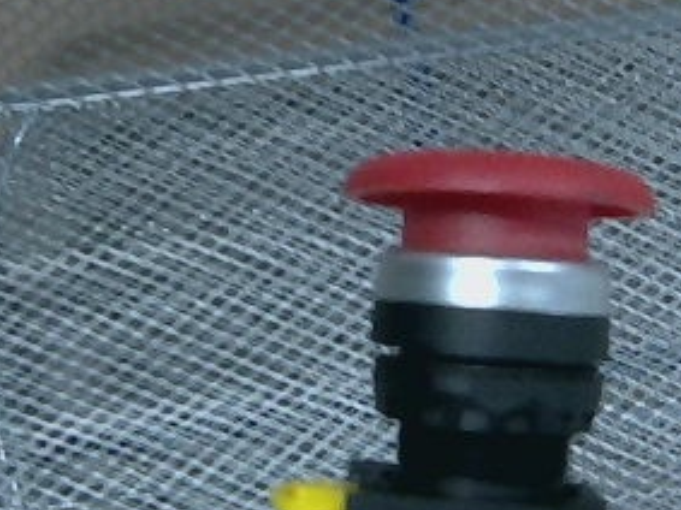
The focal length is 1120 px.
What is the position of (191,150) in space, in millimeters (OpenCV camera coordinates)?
(-44, -31, 330)

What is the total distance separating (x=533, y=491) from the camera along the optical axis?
0.466ft

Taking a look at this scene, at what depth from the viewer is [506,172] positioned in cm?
14.1

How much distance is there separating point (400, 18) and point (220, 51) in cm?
5.6

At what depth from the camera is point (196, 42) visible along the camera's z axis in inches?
13.39

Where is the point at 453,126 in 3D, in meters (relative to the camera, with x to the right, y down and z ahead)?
(0.034, -0.039, 0.332)

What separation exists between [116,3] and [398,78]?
8.8 centimetres

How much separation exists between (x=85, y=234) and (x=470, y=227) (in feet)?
0.69

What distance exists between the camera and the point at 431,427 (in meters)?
0.14

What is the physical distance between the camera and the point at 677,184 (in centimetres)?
33.3

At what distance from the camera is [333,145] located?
0.33 m

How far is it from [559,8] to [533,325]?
0.22 meters

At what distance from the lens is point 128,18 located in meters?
0.34

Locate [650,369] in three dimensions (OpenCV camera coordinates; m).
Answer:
(0.094, 0.035, 0.338)

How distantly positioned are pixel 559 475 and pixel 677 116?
21.1 cm

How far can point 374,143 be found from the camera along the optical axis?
333 millimetres

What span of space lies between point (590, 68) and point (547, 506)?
21.4 centimetres

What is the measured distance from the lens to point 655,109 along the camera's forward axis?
0.33 meters
